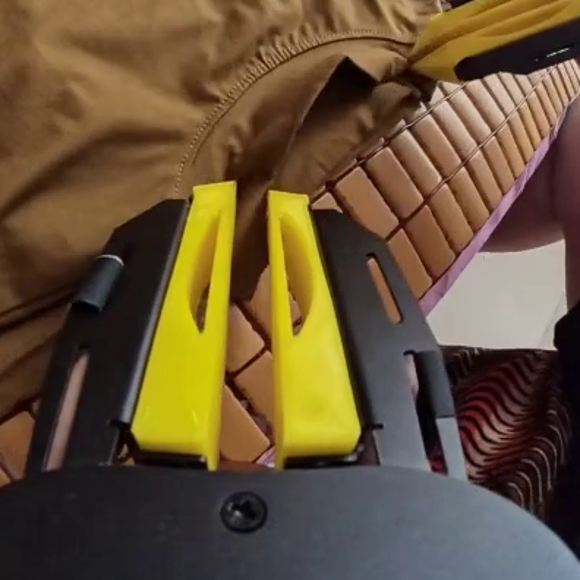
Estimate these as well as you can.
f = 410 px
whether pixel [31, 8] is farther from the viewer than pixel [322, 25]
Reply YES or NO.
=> NO
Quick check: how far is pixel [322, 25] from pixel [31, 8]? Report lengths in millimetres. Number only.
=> 141
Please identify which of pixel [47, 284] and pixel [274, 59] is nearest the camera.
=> pixel [47, 284]
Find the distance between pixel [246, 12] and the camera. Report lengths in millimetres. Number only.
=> 159
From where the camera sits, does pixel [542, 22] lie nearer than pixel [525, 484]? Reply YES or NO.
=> YES
